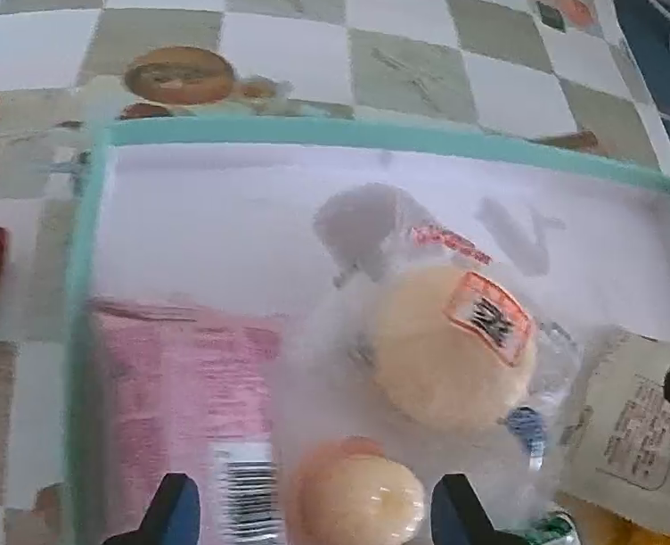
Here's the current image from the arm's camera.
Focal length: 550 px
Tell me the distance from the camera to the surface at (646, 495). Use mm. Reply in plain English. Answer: The surface at (646, 495) appears at a camera distance of 171 mm.
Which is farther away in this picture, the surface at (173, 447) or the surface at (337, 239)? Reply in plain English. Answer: Between the surface at (173, 447) and the surface at (337, 239), the more distant from the lens is the surface at (337, 239).
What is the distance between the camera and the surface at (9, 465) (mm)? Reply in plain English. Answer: In this image, the depth of the surface at (9, 465) is roughly 159 mm.
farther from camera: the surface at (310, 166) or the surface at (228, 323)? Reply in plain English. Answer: Between the surface at (228, 323) and the surface at (310, 166), the one that lies farther from the camera is the surface at (310, 166).
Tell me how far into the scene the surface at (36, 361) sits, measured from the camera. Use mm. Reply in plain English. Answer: In this image, the depth of the surface at (36, 361) is roughly 177 mm.
